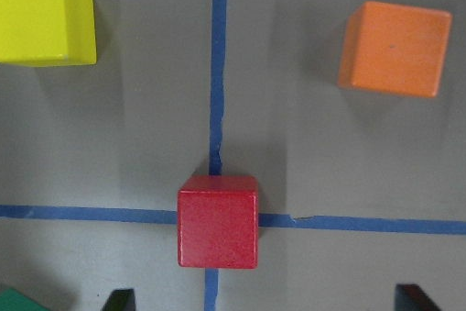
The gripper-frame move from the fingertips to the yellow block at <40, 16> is 12.4 cm left, 12.1 cm up and 10.4 cm forward.
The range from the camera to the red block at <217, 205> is 25.5 cm.
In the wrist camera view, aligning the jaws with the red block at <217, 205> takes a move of 2.0 cm left and 0.9 cm up.
